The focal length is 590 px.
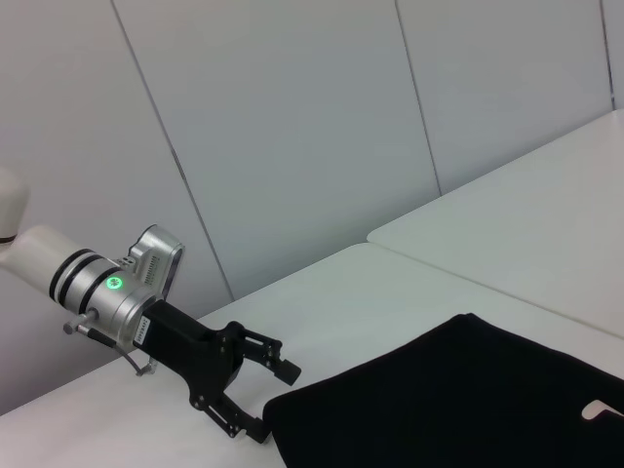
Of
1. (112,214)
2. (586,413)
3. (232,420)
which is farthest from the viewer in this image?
(112,214)

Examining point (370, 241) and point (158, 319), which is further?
point (370, 241)

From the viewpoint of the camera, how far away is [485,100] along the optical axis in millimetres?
978

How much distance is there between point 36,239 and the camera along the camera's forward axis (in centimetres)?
51.4

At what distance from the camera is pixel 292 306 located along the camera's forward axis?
765 mm

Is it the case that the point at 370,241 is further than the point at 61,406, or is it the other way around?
the point at 370,241

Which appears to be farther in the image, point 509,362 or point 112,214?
point 112,214

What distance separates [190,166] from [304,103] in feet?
0.621

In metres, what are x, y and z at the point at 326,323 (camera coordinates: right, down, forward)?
(0.010, 0.104, 0.697)

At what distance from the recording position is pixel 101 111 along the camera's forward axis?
30.35 inches

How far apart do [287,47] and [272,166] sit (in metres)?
0.169

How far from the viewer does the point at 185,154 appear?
82.6 centimetres

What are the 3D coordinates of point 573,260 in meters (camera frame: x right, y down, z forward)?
(0.280, 0.028, 0.651)

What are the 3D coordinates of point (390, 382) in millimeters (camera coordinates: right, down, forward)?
(66, 135, 542)

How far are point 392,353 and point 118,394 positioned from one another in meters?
0.338

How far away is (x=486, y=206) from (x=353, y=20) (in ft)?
1.088

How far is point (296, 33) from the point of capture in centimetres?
83.5

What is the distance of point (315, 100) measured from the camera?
87.2cm

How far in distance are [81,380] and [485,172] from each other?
0.708 m

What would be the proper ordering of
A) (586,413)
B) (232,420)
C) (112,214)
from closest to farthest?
(586,413)
(232,420)
(112,214)

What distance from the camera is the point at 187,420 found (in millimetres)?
605

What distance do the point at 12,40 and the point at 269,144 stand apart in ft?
1.137

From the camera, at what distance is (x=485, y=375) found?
0.511m
